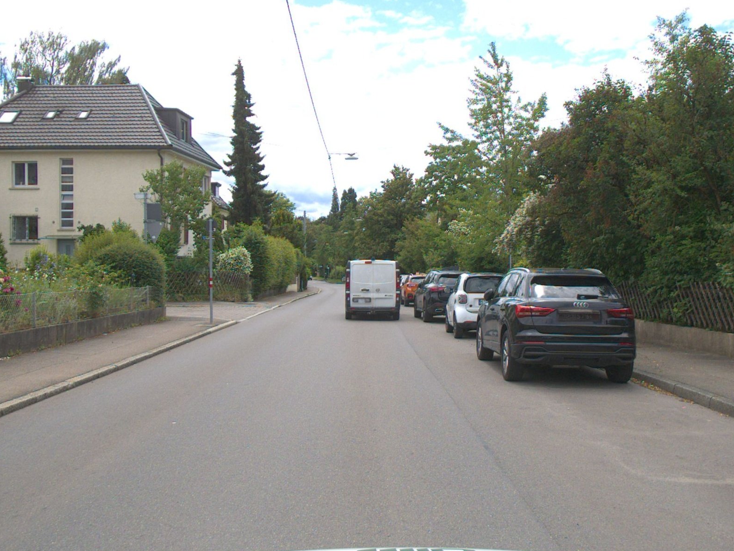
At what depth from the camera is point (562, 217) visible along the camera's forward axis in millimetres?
18232

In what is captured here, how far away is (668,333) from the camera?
14.8 meters

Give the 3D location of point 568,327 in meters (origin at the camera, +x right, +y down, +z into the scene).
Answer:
(2.73, 0.68, 10.15)

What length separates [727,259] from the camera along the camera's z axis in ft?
43.5

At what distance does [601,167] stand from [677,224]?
1.91m

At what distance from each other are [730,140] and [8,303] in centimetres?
1345

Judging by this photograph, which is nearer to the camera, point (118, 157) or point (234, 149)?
point (118, 157)

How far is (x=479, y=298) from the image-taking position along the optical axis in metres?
17.8

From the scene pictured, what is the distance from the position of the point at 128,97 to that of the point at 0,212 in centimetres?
901

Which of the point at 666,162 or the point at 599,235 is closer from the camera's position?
the point at 666,162

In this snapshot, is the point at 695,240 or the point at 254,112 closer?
the point at 695,240

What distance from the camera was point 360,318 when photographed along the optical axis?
984 inches

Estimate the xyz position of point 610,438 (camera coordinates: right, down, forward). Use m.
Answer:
(2.28, 1.45, 6.99)

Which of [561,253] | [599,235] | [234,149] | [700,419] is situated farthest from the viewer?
[234,149]

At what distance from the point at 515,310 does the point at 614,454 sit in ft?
14.2

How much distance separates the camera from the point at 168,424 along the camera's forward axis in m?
7.43

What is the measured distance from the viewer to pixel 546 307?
33.6 ft

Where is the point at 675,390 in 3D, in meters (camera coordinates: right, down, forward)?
(4.04, 1.43, 9.80)

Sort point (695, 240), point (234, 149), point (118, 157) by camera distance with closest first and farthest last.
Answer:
point (695, 240)
point (118, 157)
point (234, 149)

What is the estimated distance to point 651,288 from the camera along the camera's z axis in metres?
15.1

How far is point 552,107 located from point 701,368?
2308cm

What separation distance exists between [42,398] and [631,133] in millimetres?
10600

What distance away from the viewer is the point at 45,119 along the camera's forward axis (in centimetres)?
4089
